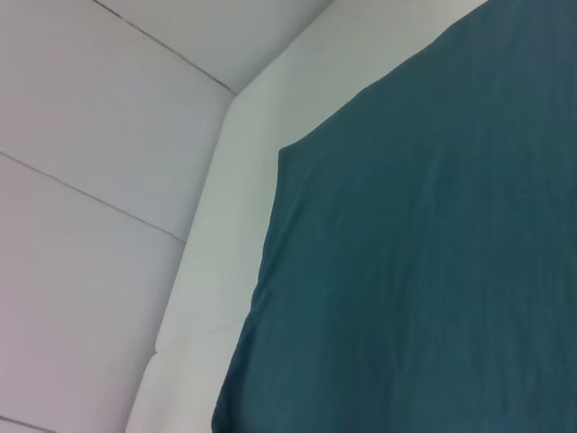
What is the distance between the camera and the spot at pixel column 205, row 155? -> Approximately 118.1 centimeters.
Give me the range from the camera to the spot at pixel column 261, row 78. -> The camera is 115.8 centimeters from the spot at pixel column 261, row 78.
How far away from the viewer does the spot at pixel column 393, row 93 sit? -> The camera is 66.6 centimeters from the spot at pixel column 393, row 93.
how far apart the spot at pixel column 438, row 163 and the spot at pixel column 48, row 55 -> I'd say 82.9 centimeters.
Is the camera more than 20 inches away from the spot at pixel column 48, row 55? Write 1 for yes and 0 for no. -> 1
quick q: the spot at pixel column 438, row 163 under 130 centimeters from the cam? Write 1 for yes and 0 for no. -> 1
